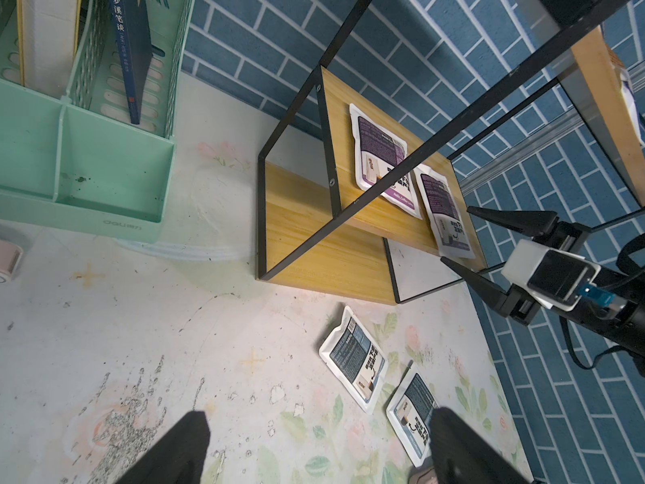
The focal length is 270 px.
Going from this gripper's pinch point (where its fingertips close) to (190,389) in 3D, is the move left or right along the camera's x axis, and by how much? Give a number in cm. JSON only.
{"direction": "left", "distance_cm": 13.4}

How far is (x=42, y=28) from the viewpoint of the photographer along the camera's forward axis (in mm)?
228

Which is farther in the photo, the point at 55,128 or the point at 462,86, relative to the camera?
the point at 462,86

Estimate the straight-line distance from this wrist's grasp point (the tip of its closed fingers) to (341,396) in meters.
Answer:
0.32

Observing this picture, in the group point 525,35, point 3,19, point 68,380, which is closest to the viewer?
point 68,380

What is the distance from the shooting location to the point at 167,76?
1.336 ft

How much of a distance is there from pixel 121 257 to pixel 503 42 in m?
0.67

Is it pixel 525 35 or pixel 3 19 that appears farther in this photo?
pixel 525 35

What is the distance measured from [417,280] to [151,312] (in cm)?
51.2

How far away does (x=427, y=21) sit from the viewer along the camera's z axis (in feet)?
1.52

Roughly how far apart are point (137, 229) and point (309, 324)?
0.24 meters

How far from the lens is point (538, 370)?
2.121 ft

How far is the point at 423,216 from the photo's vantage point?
0.33 m

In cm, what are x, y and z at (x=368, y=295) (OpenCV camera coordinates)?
(7.9, 9.0, 47.1)

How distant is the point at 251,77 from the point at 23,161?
13.90 inches

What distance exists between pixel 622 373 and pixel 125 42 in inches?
37.41

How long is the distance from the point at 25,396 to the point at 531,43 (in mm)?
817

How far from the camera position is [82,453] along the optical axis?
20.5cm

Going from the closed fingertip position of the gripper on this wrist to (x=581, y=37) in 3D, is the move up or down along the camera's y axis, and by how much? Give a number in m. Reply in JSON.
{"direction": "up", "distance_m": 0.150}

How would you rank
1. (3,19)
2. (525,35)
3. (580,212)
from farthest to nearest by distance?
(580,212) → (525,35) → (3,19)

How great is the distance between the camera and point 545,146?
0.72 meters

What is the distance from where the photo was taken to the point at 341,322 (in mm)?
408

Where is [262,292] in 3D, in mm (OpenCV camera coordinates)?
(-82, 66, 362)

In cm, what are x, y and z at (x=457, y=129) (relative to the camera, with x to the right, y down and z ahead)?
(8.7, -6.7, 18.2)

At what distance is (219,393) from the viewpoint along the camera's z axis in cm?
28.2

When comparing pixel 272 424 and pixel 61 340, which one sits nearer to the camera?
pixel 61 340

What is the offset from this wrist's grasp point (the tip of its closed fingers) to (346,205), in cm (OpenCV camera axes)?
(2.3, -8.6, 15.7)
